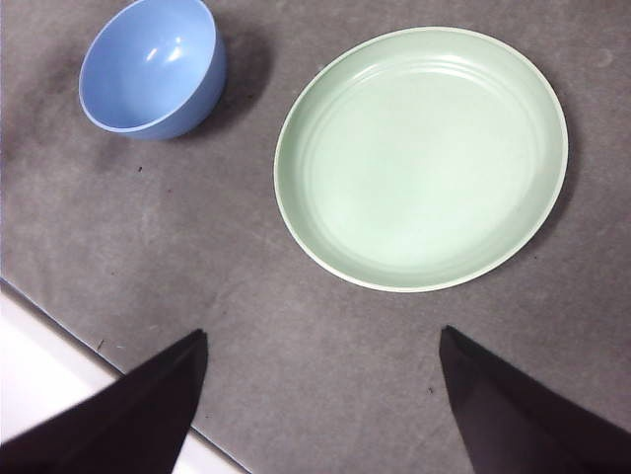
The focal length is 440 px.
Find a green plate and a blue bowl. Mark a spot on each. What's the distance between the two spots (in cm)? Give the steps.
Green plate: pixel (423, 155), depth ≈ 33.1 cm
Blue bowl: pixel (151, 66), depth ≈ 43.0 cm
Gap in the image plane ≈ 26.1 cm
Depth gap = 43.0 − 33.1 = 9.9 cm
Straight-line distance = √(gap in the image plane² + depth gap²) = √(26.1² + 9.9²) = 27.9 cm
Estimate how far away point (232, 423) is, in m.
0.317
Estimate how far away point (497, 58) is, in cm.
31.9
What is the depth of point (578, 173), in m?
0.299
